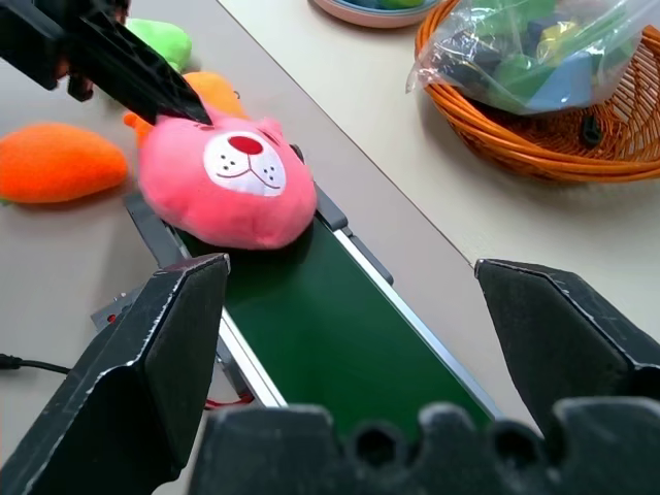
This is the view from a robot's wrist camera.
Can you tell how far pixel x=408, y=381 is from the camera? Close to 8.2 inches.
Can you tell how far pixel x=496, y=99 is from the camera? Close to 13.9 inches.
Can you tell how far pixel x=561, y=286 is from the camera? Close to 2.8 inches.
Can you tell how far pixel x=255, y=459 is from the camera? Close to 1.7 inches.
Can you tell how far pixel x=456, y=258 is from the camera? Close to 13.2 inches.
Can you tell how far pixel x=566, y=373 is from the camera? Close to 2.7 inches.
